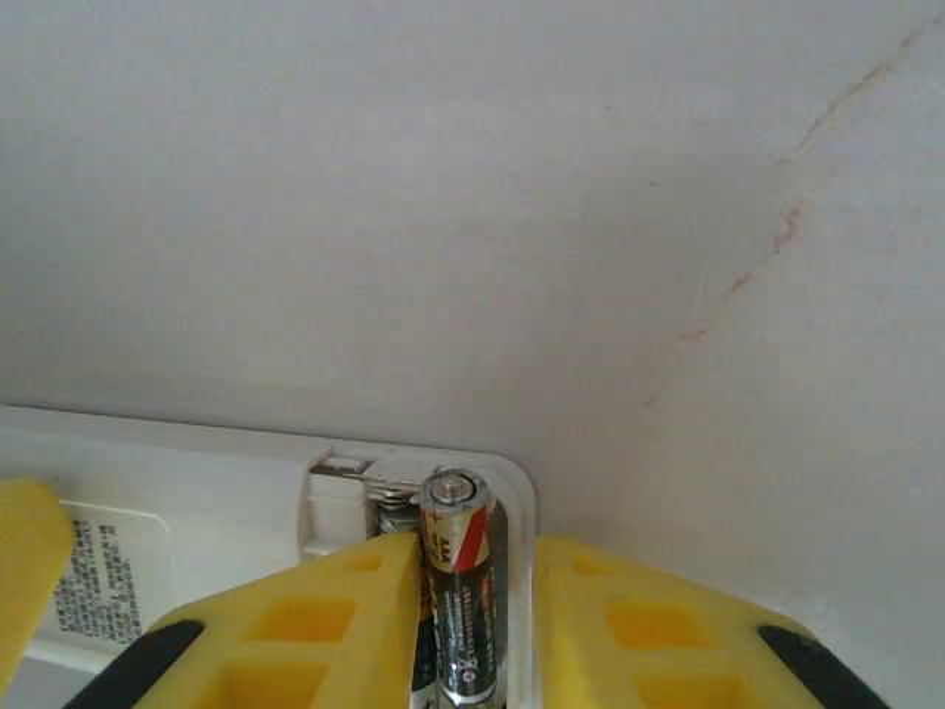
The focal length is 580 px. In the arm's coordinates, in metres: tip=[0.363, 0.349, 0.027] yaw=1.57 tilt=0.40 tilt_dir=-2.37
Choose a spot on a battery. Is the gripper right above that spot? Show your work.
Battery: at (454, 495)
Going straight down, the gripper lands at: (478, 562)
Error right in the image ≈ 0.000 m
Error up in the image ≈ 0.016 m
Image right, in the arm's axes = (cos(yaw), sin(yaw)) = (cos(1.57), sin(1.57)) = (0.001, 1.000)
Image up, in the arm's axes = (-sin(yaw), cos(yaw)) = (-1.000, 0.001)
Move = error right × image right + error up × image up = 0.000 × (0.001, 1.000) + 0.016 × (-1.000, 0.001) = (-0.016, 0.000) m
Target = tip + move = (0.363, 0.349) + (-0.016, 0.000) = (0.347, 0.349) m
Distance to move = √((-0.016)² + 0.000²) = 0.016 m
Lined up (within 0.02 m)? 0.016 < 0.02, so yes
